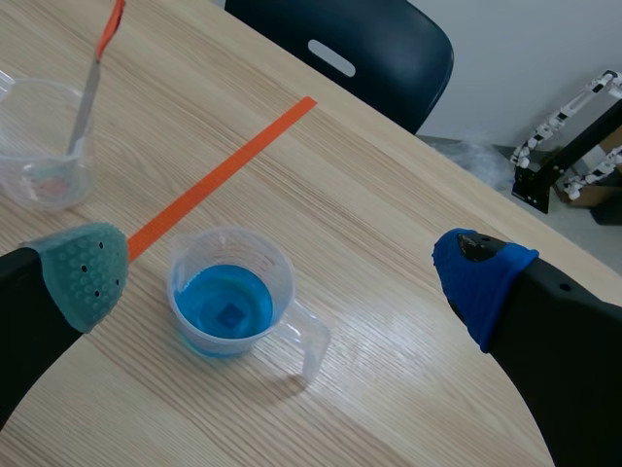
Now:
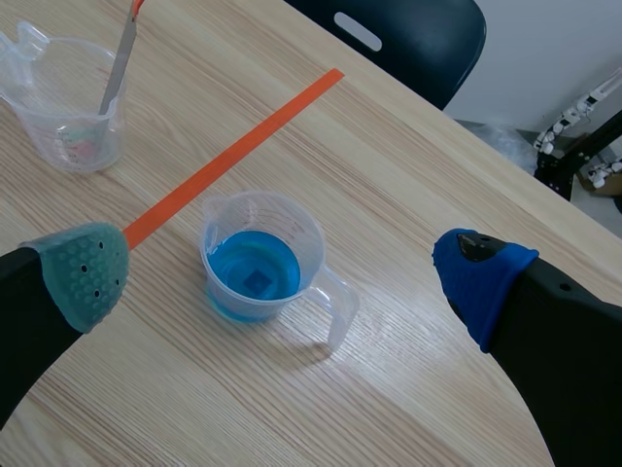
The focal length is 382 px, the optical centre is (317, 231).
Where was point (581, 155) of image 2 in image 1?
[556, 168]
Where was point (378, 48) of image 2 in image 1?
[352, 74]
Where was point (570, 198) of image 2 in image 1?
[547, 211]
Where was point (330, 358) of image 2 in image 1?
[306, 390]
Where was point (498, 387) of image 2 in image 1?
[475, 412]
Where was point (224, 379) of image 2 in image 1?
[197, 419]
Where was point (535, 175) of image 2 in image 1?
[513, 190]
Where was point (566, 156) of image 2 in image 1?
[542, 169]
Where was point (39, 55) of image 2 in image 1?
[4, 96]
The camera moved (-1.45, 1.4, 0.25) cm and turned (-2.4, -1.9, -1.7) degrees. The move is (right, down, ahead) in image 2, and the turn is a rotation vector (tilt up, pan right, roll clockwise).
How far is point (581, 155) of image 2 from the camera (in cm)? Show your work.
In image 1: (556, 168)
Lens distortion: small
With the camera's turn undone = (556, 168) rotated by (2.4, 1.9, 1.7) degrees = (578, 157)
Shift in x = 578 − 581 = -3 px, too small to triangulate
Depth by eye ≈ 162.8 cm
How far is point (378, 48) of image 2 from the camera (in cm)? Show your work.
In image 1: (352, 74)
Lens distortion: small
With the camera's turn undone = (352, 74) rotated by (2.4, 1.9, 1.7) degrees = (371, 56)
Shift in y = 56 − 48 = 8 px, too small to triangulate
Depth by eye ≈ 72.3 cm
